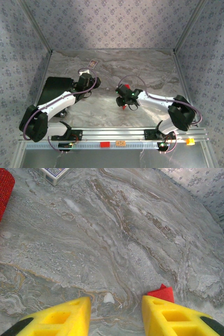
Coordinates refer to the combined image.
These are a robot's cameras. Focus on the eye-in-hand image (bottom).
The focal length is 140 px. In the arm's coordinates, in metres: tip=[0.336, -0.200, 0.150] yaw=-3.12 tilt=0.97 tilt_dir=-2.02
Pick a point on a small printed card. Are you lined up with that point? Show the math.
Small printed card: at (52, 173)
Going straight down, the gripper lands at: (65, 304)
Offset right in the picture ≈ -0.054 m
Offset up in the picture ≈ 0.204 m
Picture right, in the arm's axes = (cos(yaw), sin(yaw)) = (cos(-3.12), sin(-3.12)) = (-1.000, -0.022)
Picture up, in the arm's axes = (-sin(yaw), cos(yaw)) = (0.022, -1.000)
Move = offset right · picture right + offset up · picture up = -0.054 · (-1.000, -0.022) + 0.204 · (0.022, -1.000) = (0.058, -0.203) m
Target = tip + move = (0.336, -0.200) + (0.058, -0.203) = (0.394, -0.403) m
Distance to move = √(0.058² + (-0.203)²) = 0.211 m
Lined up (within 0.02 m)? 0.211 ≥ 0.02, so no
